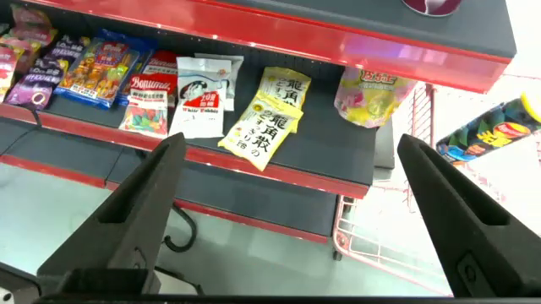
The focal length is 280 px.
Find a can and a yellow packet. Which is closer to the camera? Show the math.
Can: pixel (510, 122), depth ≈ 43.1 cm
Yellow packet: pixel (258, 133), depth ≈ 67.8 cm
Depths: 43.1 < 67.8
Closer: can
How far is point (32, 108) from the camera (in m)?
0.716
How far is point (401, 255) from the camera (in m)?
1.106
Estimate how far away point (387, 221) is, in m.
1.155
